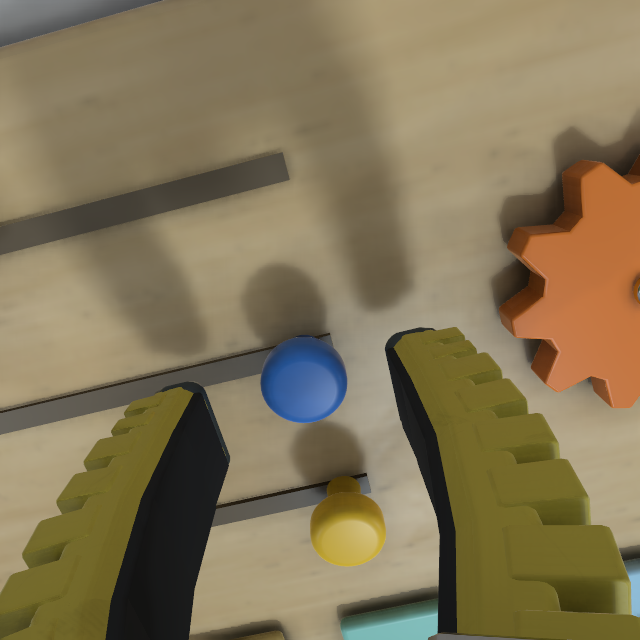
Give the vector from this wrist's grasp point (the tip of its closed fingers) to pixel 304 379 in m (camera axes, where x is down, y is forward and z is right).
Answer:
(-0.008, 0.006, 0.000)

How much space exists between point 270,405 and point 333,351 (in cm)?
2.5

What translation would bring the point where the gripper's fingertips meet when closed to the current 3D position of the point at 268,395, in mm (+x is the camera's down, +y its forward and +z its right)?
(-3, 8, -11)

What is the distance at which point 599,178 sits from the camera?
0.458 feet

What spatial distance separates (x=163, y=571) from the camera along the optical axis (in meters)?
0.09

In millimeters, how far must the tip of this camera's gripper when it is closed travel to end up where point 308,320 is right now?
39

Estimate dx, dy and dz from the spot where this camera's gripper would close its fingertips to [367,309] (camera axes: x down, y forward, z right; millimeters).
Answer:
(-28, 29, 20)

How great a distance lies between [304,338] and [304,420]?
25 mm

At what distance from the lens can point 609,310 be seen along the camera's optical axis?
0.15m

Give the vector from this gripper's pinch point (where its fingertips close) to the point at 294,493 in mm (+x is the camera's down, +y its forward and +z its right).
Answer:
(41, 53, -5)

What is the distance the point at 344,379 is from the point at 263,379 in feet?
0.08

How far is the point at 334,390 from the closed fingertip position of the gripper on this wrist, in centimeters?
1.2

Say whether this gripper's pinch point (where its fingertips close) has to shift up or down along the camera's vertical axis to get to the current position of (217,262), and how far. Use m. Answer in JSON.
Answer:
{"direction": "up", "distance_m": 0.043}

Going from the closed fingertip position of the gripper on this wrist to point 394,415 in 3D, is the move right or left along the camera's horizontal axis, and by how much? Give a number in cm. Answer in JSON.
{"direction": "right", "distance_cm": 3.2}

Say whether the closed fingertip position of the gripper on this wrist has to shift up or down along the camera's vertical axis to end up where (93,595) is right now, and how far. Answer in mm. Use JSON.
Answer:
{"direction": "down", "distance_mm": 17}

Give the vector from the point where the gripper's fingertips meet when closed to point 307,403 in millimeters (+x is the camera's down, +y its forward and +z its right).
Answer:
(0, 9, 1)

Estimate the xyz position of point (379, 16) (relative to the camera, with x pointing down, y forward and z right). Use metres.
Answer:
(-0.083, 0.136, 0.016)

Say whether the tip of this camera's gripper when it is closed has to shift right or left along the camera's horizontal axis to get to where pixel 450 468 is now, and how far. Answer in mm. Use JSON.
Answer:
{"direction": "right", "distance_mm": 26}

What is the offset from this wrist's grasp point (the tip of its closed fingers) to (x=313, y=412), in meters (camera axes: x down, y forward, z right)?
(0.002, 0.010, 0.002)

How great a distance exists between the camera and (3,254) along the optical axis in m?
0.16
